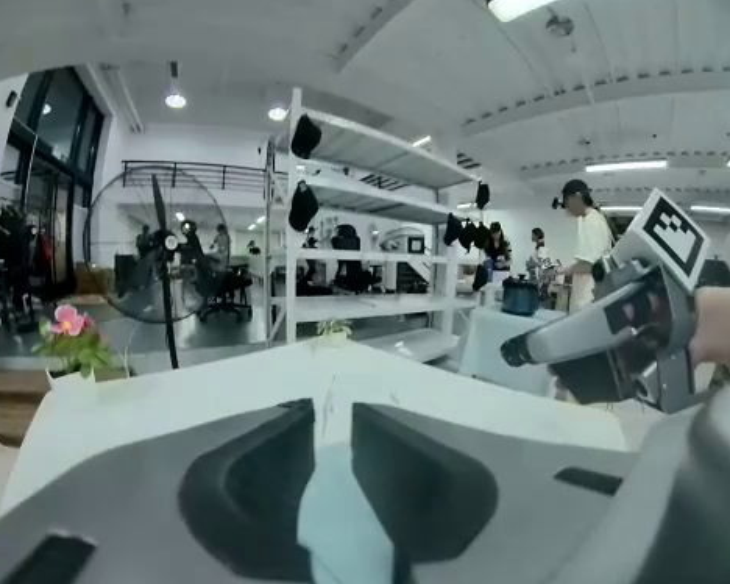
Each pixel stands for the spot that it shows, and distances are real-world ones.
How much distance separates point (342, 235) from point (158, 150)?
243.80 inches

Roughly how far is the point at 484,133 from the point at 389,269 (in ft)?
10.038

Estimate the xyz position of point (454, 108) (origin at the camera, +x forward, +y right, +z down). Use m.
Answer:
(2.440, 1.169, -2.241)

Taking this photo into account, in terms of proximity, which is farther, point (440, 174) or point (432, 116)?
point (432, 116)

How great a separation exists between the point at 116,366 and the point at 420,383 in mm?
1979

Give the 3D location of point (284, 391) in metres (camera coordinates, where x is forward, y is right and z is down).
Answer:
(0.375, -0.136, 0.174)

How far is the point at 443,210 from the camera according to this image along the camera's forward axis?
190.7 cm

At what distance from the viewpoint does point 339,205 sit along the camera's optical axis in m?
1.883

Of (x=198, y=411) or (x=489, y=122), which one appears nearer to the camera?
(x=198, y=411)

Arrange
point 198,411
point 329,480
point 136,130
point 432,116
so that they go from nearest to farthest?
point 329,480 → point 198,411 → point 432,116 → point 136,130

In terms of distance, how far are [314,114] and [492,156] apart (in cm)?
353.3

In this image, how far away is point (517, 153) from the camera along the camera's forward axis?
3411mm

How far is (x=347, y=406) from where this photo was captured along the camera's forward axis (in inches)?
13.84

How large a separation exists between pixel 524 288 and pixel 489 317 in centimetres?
32.6

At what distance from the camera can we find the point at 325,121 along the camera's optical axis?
122.2 cm

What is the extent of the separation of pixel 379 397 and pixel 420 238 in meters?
1.826

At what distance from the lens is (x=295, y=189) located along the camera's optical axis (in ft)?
3.801

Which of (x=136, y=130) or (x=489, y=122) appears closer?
(x=489, y=122)

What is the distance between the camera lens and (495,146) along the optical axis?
3.283 meters

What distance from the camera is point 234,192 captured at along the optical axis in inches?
227.84

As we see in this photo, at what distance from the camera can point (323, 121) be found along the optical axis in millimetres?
1218

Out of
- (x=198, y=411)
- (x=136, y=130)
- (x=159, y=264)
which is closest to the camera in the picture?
(x=198, y=411)

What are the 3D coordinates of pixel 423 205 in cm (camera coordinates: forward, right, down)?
(177.1, 46.2, -66.8)
